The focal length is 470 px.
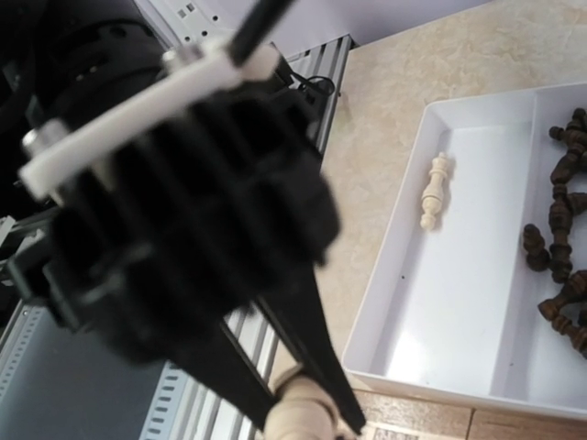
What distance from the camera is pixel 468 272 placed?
0.34 meters

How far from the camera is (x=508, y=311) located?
285mm

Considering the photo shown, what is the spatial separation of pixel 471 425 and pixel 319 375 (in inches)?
6.59

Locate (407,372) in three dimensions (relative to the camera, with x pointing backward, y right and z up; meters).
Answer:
(-0.319, 0.084, -0.108)

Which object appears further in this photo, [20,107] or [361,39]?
[361,39]

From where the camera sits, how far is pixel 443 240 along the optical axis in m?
0.37

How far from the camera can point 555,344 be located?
0.27m

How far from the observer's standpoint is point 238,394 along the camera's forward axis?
0.13 meters

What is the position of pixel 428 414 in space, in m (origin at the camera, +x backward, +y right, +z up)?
(-0.268, 0.086, -0.119)

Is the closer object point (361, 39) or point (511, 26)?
point (511, 26)

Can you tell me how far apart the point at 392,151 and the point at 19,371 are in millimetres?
599

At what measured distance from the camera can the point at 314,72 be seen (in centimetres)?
67.5

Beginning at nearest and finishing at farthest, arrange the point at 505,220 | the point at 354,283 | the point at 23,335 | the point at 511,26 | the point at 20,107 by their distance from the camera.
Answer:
the point at 20,107, the point at 505,220, the point at 354,283, the point at 511,26, the point at 23,335

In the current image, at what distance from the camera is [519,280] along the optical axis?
30.6 centimetres

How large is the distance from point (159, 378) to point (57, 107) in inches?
14.77

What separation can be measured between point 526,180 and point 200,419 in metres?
0.34

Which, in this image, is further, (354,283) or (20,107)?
(354,283)

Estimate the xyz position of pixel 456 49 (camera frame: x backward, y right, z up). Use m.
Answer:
(-0.523, 0.200, 0.204)

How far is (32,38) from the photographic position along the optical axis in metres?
0.13

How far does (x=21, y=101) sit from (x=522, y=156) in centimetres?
37.2

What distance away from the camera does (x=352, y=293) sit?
1.285 ft

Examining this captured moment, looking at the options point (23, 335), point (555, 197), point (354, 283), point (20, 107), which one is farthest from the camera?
point (23, 335)

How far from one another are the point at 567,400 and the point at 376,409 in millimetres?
119
